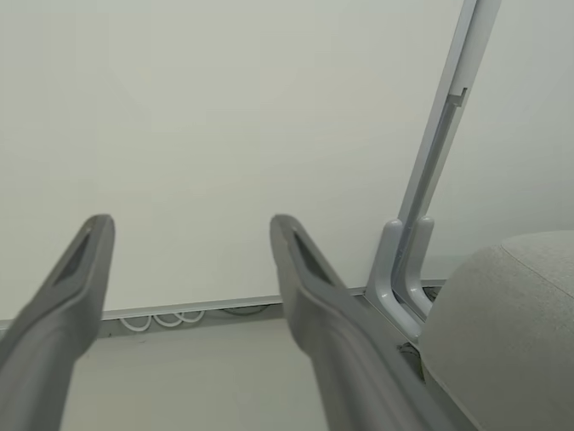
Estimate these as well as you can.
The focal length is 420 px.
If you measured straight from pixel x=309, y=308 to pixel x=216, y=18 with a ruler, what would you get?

Straight line: 57.2 centimetres.

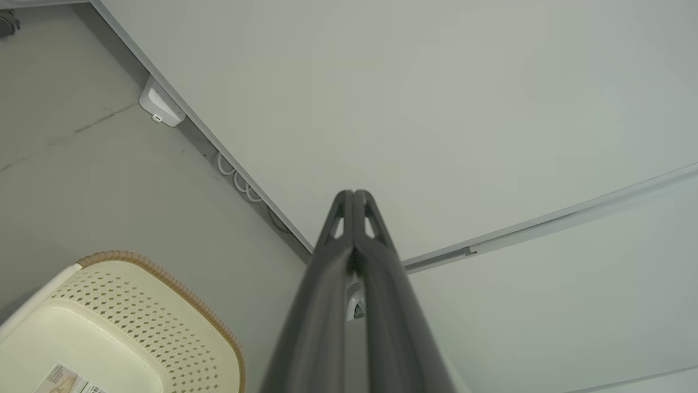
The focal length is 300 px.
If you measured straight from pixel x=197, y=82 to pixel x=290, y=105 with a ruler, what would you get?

Straight line: 19.7 centimetres.

